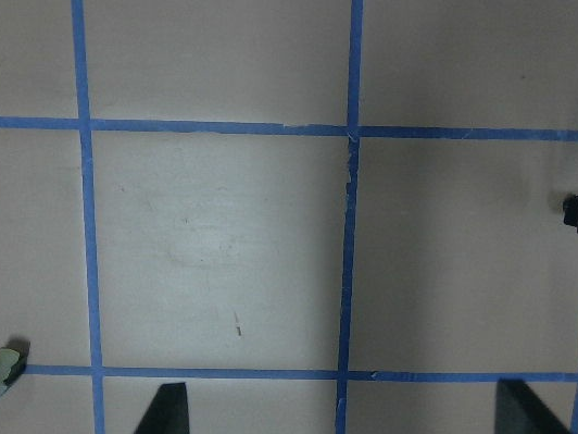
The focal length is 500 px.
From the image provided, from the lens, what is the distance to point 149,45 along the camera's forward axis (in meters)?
0.438

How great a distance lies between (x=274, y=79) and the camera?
44.3 centimetres

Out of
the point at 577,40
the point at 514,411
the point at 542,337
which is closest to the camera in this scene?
the point at 514,411

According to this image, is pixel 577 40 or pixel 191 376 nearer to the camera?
pixel 577 40

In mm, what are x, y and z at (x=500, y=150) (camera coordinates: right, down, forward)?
(192, -60, 454)

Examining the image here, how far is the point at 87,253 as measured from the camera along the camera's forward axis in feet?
1.566

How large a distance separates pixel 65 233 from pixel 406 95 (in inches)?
13.27

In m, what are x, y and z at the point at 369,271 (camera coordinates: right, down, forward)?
(0.077, 0.052, 0.479)

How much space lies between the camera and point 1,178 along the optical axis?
18.23 inches

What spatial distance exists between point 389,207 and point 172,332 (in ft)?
0.790

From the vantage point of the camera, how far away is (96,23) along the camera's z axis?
43.5 centimetres

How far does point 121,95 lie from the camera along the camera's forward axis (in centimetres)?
44.7

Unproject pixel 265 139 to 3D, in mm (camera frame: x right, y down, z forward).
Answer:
(-21, -70, 454)

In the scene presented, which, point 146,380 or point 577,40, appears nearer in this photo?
point 577,40

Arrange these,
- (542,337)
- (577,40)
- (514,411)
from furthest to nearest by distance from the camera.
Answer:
(542,337), (577,40), (514,411)

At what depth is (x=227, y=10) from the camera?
43.2cm

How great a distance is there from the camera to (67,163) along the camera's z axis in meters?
0.460

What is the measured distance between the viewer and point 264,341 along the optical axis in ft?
1.622

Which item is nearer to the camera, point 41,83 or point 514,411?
point 514,411

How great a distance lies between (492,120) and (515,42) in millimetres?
68

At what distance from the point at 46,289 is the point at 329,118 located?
312mm

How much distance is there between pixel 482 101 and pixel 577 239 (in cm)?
16.1

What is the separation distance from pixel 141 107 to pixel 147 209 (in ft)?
0.303
